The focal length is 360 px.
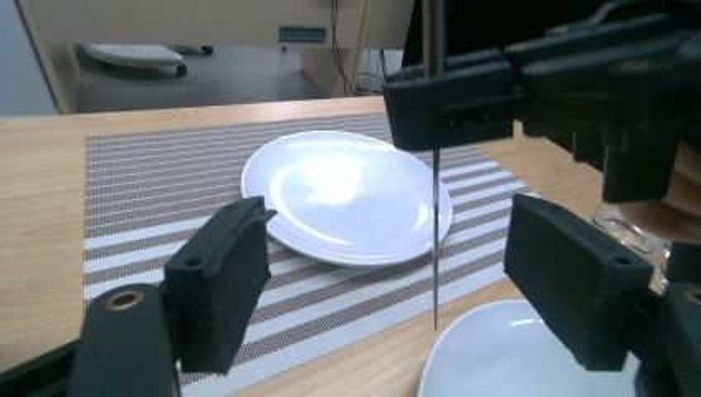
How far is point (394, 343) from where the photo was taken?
0.804ft

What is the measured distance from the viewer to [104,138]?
365 mm

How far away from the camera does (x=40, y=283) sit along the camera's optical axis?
0.232m

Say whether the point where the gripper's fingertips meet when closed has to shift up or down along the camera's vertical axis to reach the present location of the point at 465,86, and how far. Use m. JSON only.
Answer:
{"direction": "up", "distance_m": 0.040}

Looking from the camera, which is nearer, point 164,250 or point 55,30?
point 164,250

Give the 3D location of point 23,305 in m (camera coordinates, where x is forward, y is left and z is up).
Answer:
(0.219, 0.201, -0.067)

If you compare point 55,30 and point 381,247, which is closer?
point 381,247

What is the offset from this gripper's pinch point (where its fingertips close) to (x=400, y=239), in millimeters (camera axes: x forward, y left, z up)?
(203, -34, -30)

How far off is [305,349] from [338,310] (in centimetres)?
3.8

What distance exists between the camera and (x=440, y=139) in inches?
4.69

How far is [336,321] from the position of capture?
250 millimetres

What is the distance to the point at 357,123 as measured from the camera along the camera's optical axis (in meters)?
0.490

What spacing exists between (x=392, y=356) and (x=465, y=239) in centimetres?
14.9

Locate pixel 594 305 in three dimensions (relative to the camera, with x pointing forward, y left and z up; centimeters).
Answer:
(7.4, -5.1, -2.2)

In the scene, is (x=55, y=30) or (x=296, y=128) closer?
(x=296, y=128)

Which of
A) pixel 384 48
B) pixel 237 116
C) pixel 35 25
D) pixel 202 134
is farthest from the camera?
pixel 384 48

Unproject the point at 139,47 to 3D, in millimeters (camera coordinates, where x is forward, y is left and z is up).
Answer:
(1723, 1022, 729)

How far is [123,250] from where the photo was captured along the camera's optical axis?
263 millimetres

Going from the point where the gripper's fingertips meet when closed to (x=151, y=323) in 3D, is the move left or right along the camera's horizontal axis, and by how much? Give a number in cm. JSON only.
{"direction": "left", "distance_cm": 4.1}

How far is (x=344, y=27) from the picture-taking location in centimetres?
157.6

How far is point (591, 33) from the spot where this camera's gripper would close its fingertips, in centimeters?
9.7

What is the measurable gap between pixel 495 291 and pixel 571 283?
23.6cm

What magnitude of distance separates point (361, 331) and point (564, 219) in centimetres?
18.7

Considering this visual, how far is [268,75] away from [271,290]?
1.989 m

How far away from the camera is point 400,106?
11.6 cm

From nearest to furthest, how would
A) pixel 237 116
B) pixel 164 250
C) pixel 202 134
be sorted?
pixel 164 250
pixel 202 134
pixel 237 116

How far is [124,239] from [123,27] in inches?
50.65
